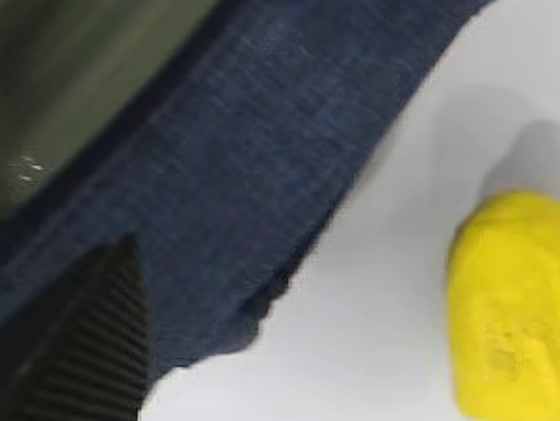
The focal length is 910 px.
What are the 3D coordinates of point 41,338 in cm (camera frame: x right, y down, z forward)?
(-2.3, 1.2, 9.5)

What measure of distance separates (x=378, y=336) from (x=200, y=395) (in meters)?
0.08

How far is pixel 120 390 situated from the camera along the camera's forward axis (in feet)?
0.38

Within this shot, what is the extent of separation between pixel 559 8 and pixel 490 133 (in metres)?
0.05

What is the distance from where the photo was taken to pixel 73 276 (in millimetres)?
109

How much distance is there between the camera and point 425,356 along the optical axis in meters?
0.31

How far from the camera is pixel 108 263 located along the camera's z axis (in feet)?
0.36

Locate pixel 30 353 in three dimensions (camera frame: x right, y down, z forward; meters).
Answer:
(-0.024, 0.013, 0.093)

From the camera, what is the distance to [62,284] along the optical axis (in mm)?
108

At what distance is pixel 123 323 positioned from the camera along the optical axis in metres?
0.12

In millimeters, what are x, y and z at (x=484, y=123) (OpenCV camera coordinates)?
(70, -29, 307)

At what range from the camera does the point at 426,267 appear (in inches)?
12.35

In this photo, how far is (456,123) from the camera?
1.025ft

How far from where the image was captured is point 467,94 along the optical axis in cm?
31.1
